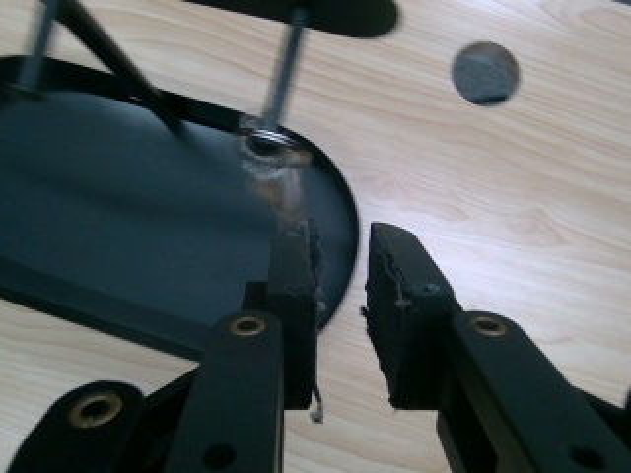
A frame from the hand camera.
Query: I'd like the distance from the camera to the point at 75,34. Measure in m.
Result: ~0.181 m
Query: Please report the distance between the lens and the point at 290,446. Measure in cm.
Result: ~27.2 cm
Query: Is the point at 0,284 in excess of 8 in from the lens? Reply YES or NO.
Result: YES
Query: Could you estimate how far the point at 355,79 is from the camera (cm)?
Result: ~30.3 cm
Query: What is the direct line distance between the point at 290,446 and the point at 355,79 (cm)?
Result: ~25.0 cm
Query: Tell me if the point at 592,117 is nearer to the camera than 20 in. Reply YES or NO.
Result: YES
